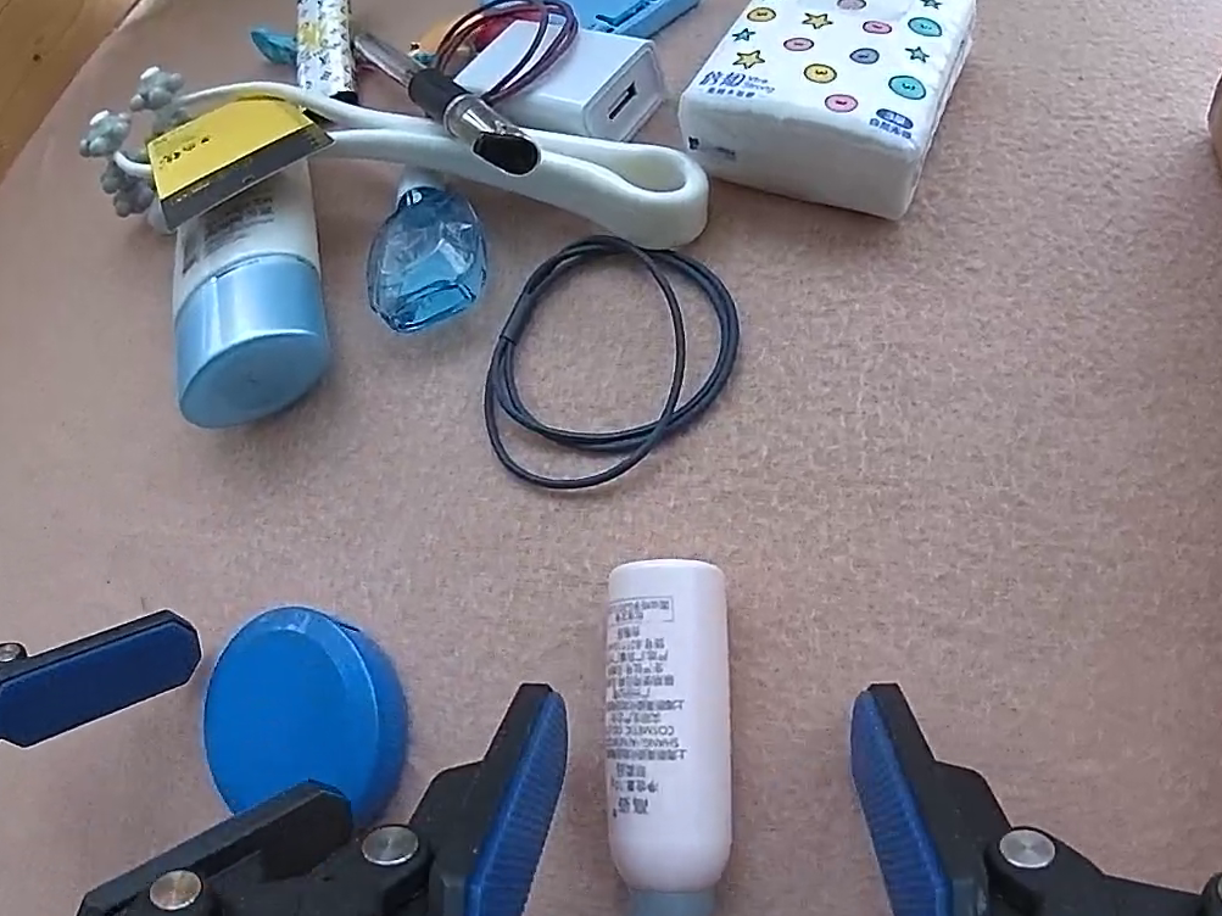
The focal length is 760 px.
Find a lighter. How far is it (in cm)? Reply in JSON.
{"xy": [327, 31], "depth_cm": 20.9}
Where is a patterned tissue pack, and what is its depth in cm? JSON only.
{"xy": [830, 85], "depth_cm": 14.0}
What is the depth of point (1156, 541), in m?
0.127
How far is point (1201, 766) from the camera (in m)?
0.112
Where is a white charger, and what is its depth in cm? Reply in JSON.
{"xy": [598, 89], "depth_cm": 16.1}
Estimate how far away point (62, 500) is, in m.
0.182
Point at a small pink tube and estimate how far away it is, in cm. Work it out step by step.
Position in the image: (667, 748)
Endpoints: (606, 775), (732, 775)
Apparent span = 732 - 606 = 126 px
Real span: about 2.1 cm
Depth = focal length * real span / apparent span = 760 * 2.1 / 126 = 12.7 cm
